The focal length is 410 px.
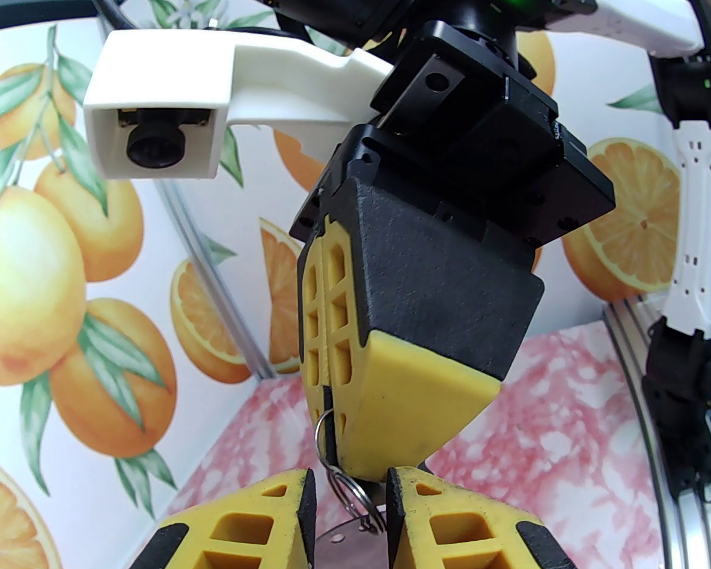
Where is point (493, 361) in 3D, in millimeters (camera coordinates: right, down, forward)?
(32, 18, 89)

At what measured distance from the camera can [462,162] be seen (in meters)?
0.102

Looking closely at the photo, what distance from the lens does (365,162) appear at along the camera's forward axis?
99 mm

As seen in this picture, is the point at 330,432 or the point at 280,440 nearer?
the point at 330,432

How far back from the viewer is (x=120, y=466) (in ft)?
1.726

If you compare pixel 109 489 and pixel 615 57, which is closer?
pixel 615 57

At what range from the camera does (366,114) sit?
11.7 centimetres

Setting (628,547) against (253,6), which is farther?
(253,6)

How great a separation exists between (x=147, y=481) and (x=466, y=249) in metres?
0.697

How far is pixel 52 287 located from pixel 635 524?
2.688 ft

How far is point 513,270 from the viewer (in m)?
0.100

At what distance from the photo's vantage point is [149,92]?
0.082m

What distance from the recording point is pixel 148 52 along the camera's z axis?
83mm

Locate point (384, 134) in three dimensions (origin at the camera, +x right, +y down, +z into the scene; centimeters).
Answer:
(0.8, -4.0, 10.3)

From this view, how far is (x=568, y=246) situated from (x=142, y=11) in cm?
93.8

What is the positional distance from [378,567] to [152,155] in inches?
17.17

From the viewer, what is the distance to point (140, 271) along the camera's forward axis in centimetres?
67.1

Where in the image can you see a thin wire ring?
(320, 421)
